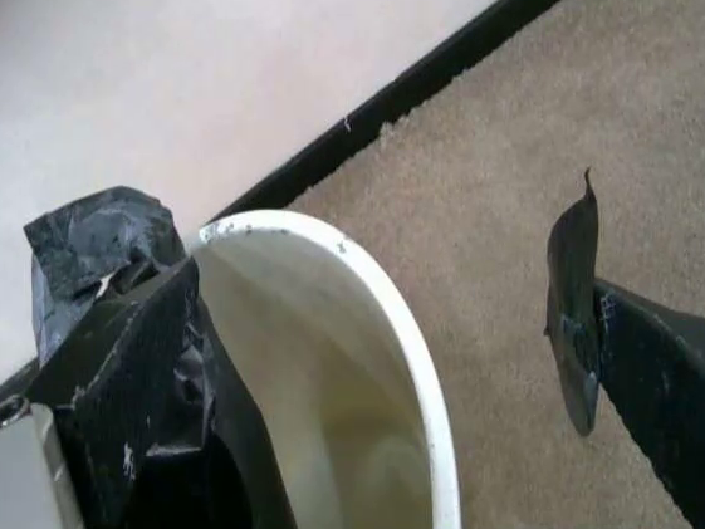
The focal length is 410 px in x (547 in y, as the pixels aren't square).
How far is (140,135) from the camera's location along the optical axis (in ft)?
1.555

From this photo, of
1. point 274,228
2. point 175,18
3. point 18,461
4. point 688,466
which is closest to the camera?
point 18,461

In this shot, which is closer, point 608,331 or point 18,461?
point 18,461

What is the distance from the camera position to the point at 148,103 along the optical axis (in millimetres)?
454

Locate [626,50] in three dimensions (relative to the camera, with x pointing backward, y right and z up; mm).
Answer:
(-510, 333, 195)

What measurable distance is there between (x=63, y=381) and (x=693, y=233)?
519mm

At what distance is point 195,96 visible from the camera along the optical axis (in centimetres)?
46.9

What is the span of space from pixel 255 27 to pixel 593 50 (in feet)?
1.374

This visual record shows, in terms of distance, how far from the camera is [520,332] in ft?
1.436

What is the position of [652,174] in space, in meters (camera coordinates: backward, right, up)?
(-0.449, 0.320, 0.072)

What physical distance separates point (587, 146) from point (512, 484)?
0.991 ft

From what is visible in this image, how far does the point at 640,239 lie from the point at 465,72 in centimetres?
27.4

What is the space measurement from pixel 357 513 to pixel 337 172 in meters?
0.346

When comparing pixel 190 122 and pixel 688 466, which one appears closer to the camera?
pixel 688 466

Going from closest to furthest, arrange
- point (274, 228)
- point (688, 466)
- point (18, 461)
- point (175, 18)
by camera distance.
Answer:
point (18, 461)
point (688, 466)
point (274, 228)
point (175, 18)

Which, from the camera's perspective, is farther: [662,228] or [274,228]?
[662,228]

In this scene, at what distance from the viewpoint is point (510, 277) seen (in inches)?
18.22

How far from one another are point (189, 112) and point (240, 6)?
0.116 meters

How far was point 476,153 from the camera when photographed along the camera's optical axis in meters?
0.534

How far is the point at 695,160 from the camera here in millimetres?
438

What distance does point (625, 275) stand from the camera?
422 millimetres

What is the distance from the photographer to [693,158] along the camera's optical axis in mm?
440

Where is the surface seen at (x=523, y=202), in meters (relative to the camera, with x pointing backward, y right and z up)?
(-0.490, 0.200, 0.054)
